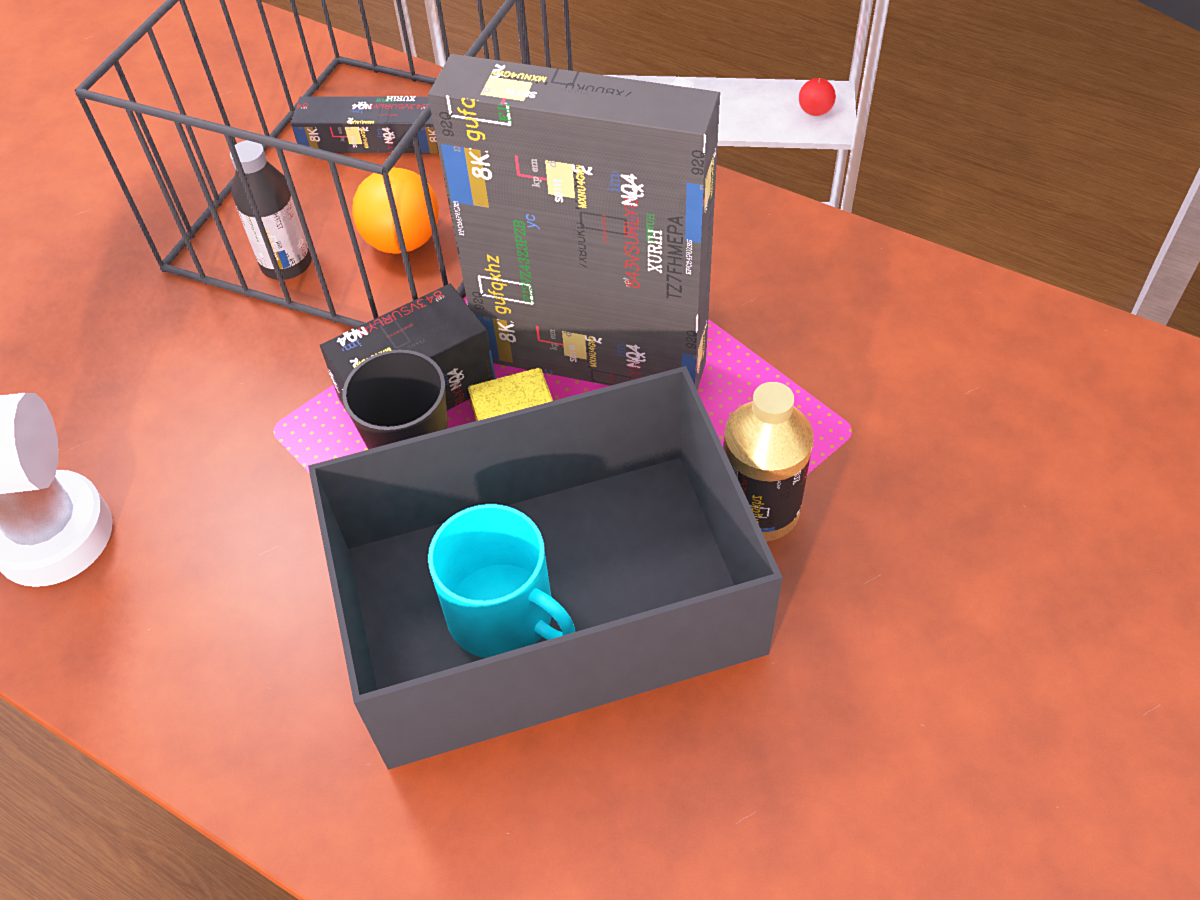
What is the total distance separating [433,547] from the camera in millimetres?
866

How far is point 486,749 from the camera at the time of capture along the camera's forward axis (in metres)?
0.869

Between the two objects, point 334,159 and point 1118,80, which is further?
point 1118,80

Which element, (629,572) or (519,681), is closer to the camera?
(519,681)

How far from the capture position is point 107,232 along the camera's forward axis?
1212 mm

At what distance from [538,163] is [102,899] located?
1.412 meters

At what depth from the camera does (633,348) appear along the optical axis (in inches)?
39.93

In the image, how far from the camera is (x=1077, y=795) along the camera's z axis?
0.832 m

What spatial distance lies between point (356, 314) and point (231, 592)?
30.9cm

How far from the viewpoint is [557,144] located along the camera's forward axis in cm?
85.2

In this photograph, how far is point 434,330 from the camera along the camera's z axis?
1.010m

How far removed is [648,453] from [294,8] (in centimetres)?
65.2

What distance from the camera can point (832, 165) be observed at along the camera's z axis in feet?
8.562

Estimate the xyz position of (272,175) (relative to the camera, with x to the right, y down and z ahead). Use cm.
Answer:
(-30.2, -25.3, 108.1)

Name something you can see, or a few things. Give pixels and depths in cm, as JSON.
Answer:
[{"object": "bottle", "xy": [271, 213], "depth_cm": 109.4}, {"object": "box", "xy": [581, 215], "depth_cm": 90.3}]

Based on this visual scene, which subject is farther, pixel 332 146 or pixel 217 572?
pixel 332 146

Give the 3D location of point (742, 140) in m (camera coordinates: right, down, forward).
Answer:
(0.265, -0.576, 2.182)

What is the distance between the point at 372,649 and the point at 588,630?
0.216 m
